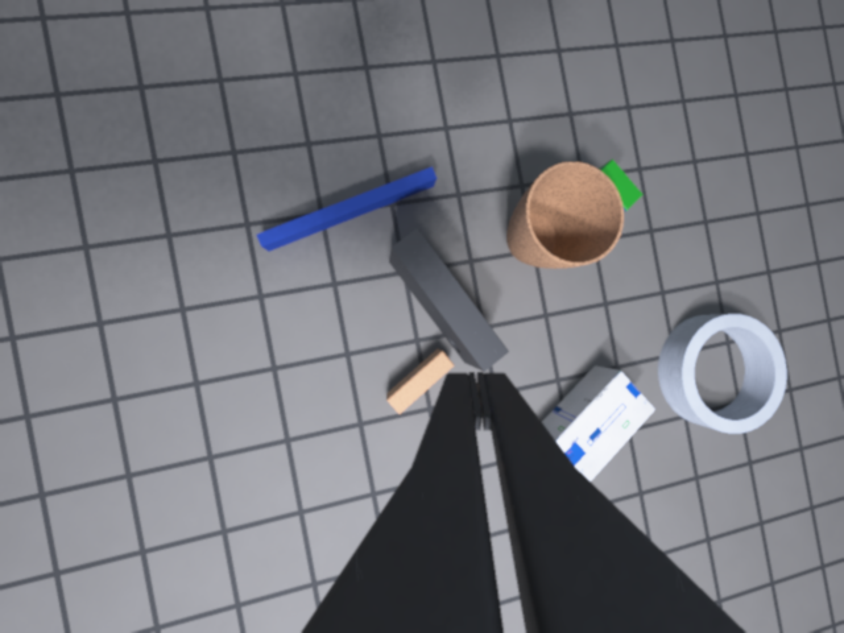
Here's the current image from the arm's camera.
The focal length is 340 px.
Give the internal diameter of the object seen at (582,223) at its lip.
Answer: 6.3 cm
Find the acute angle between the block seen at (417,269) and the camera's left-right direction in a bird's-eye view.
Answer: 53 degrees
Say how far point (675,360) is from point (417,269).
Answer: 22.9 cm
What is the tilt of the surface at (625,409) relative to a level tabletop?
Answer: 0 degrees
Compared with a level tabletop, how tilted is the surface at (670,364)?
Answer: 90 degrees
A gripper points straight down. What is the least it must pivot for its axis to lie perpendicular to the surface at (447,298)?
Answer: 0 degrees
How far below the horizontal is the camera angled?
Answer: 83 degrees
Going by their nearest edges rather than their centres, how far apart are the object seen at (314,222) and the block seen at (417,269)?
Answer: 3.7 cm
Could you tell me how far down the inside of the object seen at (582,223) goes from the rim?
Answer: 6.3 cm
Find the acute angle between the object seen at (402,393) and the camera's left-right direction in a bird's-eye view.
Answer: 40 degrees
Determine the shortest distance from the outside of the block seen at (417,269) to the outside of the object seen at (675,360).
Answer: 15.6 cm
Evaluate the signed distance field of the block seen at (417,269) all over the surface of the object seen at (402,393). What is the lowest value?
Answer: 1.0 cm
